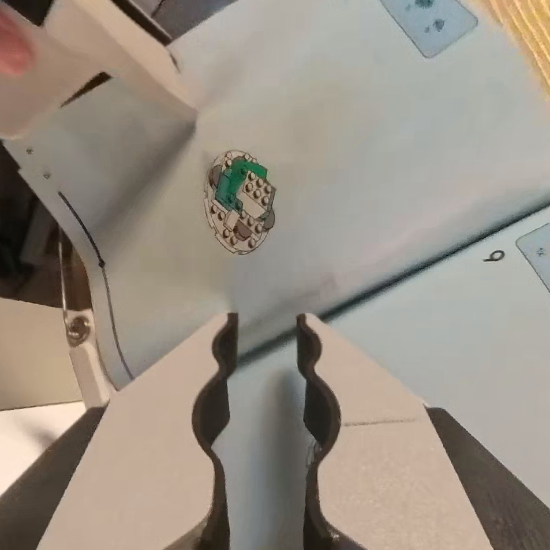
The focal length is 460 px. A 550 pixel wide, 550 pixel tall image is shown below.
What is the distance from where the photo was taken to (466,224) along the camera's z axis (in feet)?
0.507

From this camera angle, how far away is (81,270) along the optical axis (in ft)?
0.657

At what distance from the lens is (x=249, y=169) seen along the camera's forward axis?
180mm

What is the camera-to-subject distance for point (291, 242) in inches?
6.58

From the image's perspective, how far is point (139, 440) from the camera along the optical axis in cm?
8.3

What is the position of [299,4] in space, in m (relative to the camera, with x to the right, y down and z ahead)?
(0.009, -0.095, 0.192)

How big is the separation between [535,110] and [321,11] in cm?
8.4

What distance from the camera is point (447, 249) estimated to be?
15.7 cm

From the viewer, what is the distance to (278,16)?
194 mm

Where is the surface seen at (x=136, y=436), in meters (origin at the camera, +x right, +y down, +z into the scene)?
(-0.026, 0.031, 0.084)

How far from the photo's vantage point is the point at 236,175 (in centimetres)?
18.1

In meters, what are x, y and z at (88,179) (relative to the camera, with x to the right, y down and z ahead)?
(-0.076, -0.036, 0.200)

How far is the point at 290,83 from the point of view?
0.185m
